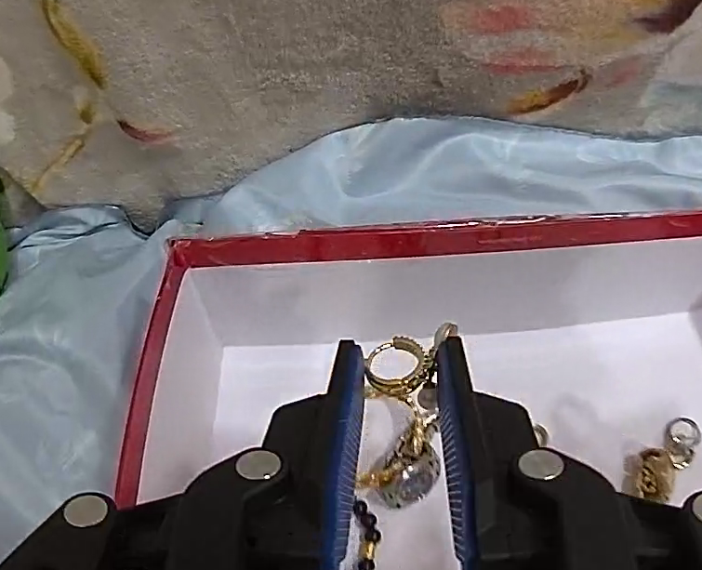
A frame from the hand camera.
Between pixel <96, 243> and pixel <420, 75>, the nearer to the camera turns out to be pixel <420, 75>.
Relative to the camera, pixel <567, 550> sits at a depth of 0.06 m.
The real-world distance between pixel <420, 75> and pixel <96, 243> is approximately 0.26 m.
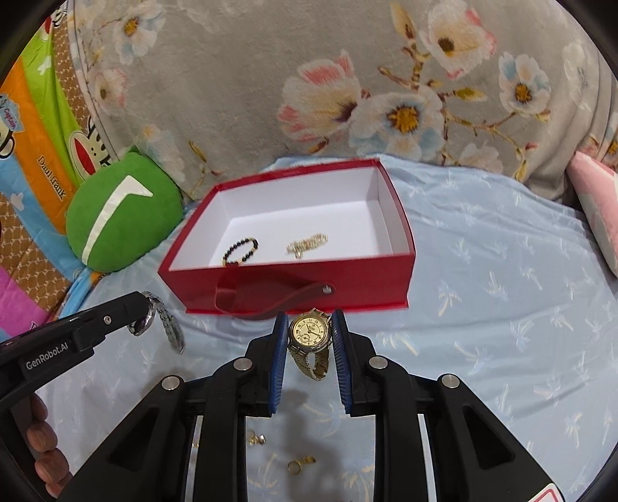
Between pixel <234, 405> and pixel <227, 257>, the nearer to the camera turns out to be pixel <234, 405>.
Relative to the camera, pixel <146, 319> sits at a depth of 0.13 m.
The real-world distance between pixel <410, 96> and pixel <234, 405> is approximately 0.52 m.
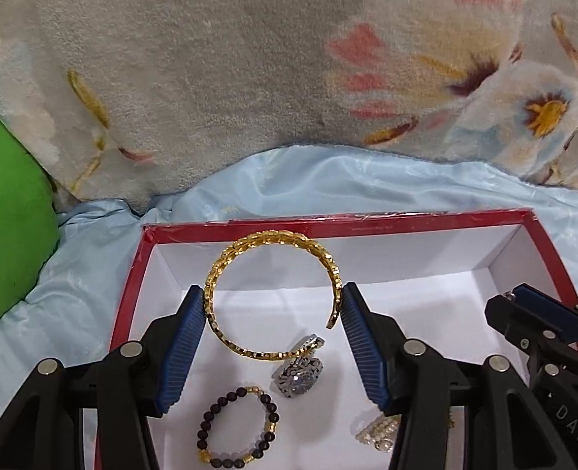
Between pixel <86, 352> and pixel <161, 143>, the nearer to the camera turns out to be pixel <86, 352>.
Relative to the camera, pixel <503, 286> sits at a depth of 0.25 m.
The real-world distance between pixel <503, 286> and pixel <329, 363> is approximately 0.19 m.
